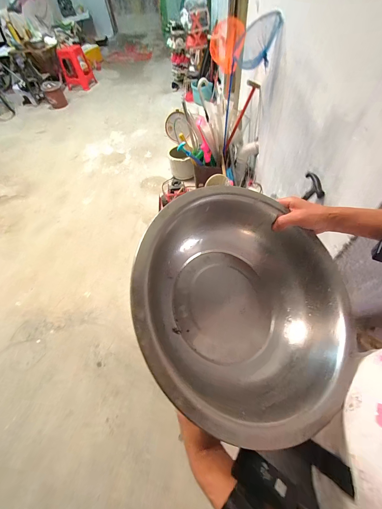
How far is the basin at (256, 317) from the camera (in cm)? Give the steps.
Endpoints: (246, 188), (246, 448)
Physical span ~ 43.5 cm
Apparent span = 448 - 188 = 260 px
Focal length ~ 220 px
Depth = focal length * physical span / apparent span = 220 * 43.5 / 260 = 36.8 cm
